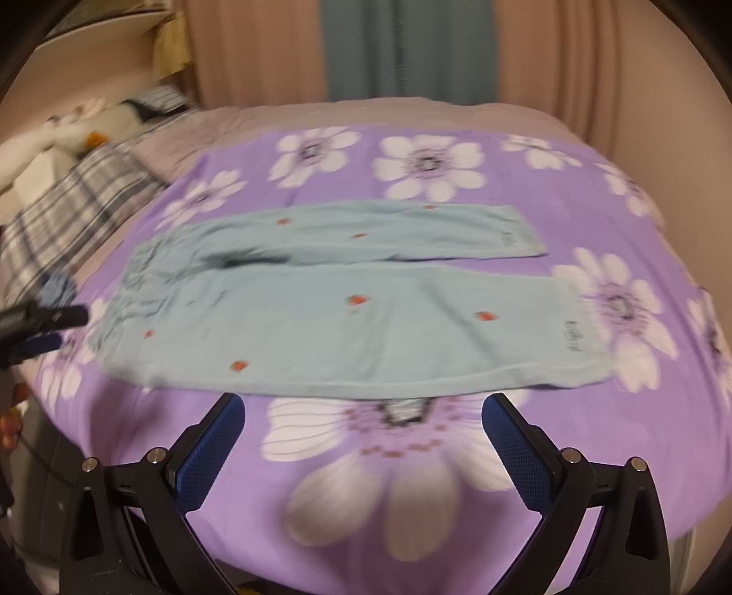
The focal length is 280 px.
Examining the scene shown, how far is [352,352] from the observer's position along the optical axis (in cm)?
27.4

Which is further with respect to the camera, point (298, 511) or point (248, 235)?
point (248, 235)

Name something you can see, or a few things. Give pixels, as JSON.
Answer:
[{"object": "sheet", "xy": [610, 427]}]

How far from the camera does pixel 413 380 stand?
9.76 inches

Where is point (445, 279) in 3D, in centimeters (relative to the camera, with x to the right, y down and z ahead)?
(9.9, -4.2, 33.9)

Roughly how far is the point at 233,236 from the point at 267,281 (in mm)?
179

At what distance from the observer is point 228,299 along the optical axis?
0.325m

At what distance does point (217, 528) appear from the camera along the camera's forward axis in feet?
0.516

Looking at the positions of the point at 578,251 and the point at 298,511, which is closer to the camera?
the point at 298,511

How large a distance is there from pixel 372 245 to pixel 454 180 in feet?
0.891

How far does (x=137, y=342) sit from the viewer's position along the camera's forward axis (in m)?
0.298

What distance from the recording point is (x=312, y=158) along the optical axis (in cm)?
61.2

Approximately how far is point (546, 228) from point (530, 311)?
22.1cm

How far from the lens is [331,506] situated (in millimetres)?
177

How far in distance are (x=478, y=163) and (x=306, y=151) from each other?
16.48 inches

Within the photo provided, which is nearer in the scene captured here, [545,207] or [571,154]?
[545,207]

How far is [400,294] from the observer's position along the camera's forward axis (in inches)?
12.81

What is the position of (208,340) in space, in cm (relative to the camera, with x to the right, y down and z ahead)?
(-18.0, 3.0, 28.9)
